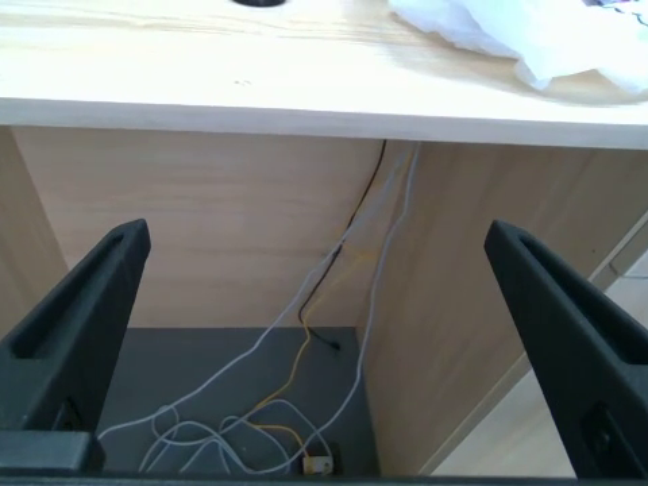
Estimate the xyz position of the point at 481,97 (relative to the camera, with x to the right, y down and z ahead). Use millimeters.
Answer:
(103, -96, 303)

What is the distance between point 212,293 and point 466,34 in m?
0.850

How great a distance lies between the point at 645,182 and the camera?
38.3 cm

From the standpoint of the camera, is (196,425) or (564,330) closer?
(564,330)

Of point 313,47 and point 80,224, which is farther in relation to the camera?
point 80,224

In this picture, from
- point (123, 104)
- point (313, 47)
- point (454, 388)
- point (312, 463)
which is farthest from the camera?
point (312, 463)

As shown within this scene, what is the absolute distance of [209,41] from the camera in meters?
0.301

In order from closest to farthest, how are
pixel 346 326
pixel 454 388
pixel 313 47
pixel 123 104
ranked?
1. pixel 123 104
2. pixel 313 47
3. pixel 454 388
4. pixel 346 326

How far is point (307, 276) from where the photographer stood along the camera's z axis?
103.9cm

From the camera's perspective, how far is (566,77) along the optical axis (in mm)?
326

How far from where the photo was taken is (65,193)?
0.786 metres

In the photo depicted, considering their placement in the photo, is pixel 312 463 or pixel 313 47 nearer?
pixel 313 47

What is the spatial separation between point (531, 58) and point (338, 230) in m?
0.658

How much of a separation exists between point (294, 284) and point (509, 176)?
0.610 m

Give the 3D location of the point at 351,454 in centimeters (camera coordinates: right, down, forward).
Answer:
(6.0, 47.7, 100.2)

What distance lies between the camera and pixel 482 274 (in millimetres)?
607

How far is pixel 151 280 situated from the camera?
39.21 inches

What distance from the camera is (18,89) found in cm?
23.8

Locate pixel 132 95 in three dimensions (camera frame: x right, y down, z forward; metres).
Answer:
(-0.111, -0.086, 0.250)

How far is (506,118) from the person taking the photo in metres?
0.294

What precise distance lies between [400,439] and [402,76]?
2.513 feet

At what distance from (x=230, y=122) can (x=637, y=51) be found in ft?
0.838

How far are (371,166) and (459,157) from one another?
0.203m
